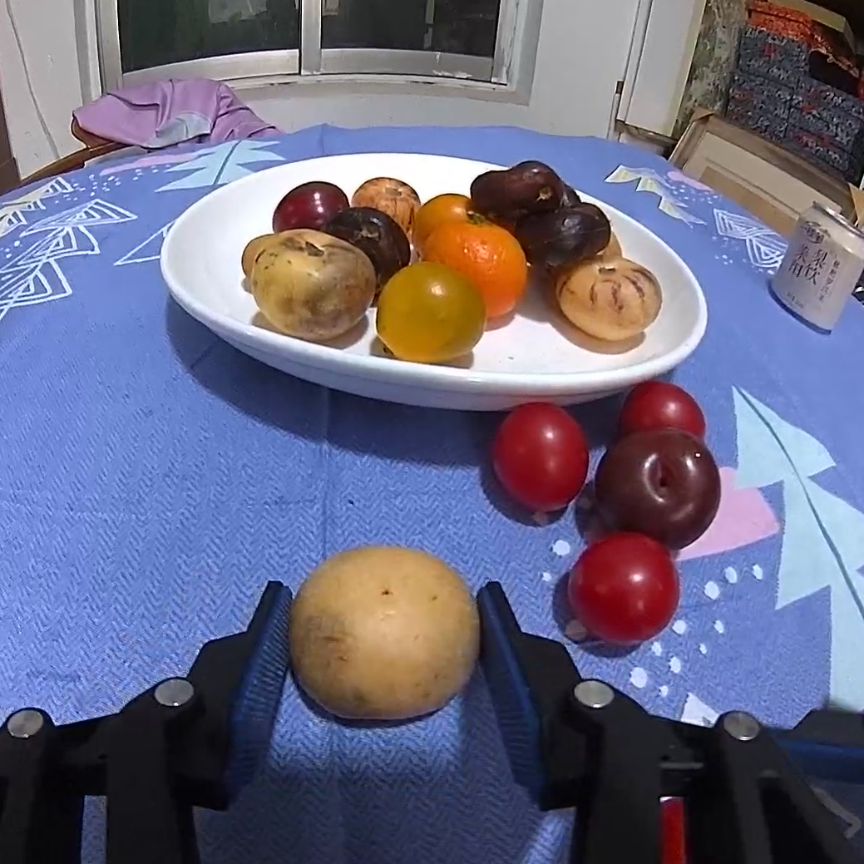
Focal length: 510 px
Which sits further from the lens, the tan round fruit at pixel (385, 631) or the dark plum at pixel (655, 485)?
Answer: dark plum
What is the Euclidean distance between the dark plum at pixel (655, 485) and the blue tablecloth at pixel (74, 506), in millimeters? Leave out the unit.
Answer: 179
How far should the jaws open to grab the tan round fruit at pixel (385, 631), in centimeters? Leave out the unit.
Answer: 4.2
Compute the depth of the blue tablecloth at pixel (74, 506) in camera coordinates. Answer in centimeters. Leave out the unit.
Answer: 14.7
